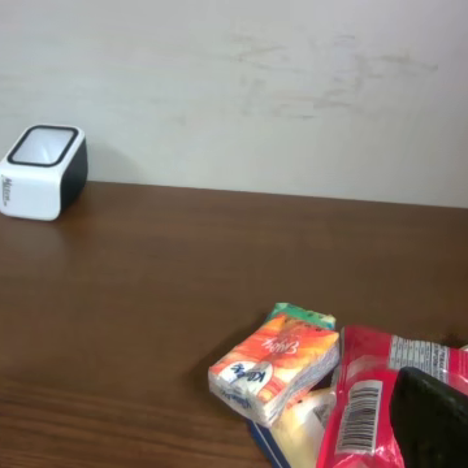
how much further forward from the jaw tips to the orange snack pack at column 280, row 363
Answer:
about 0.13 m
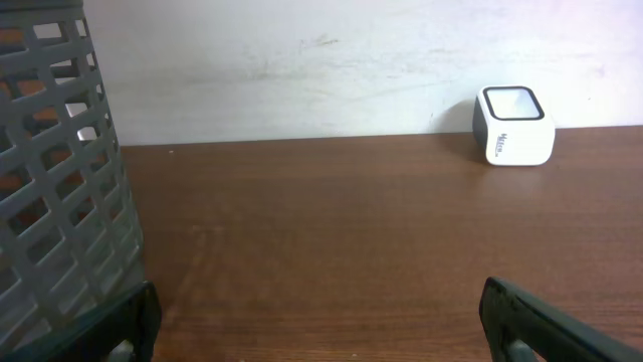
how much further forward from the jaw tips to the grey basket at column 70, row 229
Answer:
about 0.12 m
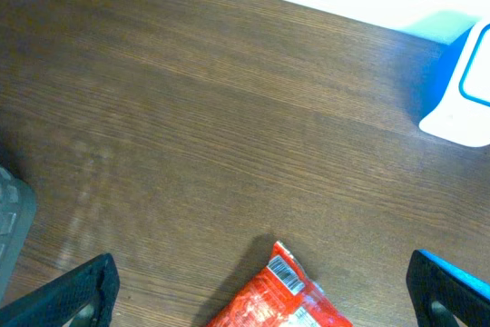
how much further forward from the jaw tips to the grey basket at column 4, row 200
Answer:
about 0.17 m
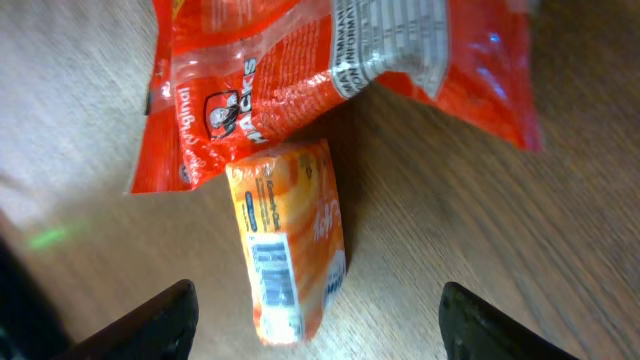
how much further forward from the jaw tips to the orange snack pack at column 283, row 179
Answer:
about 0.03 m
